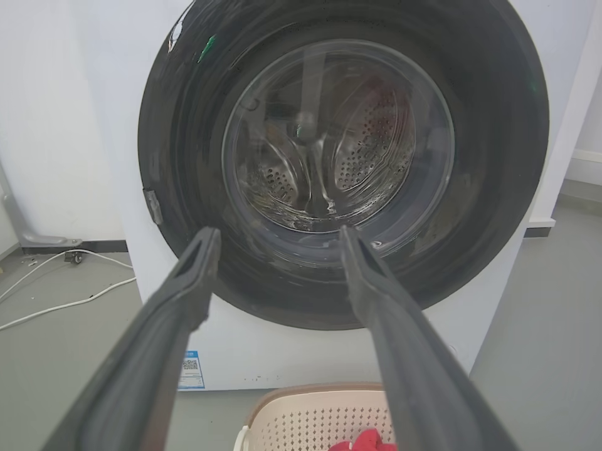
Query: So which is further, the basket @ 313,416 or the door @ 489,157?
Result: the basket
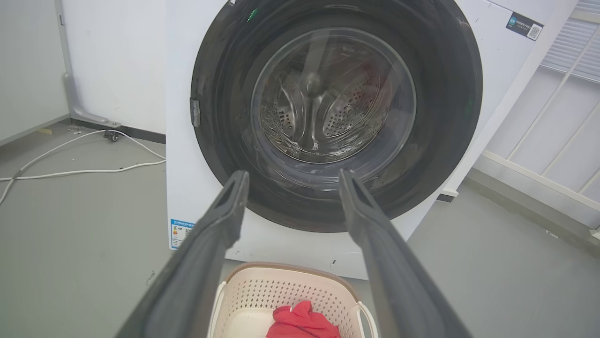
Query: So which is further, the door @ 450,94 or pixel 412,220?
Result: pixel 412,220
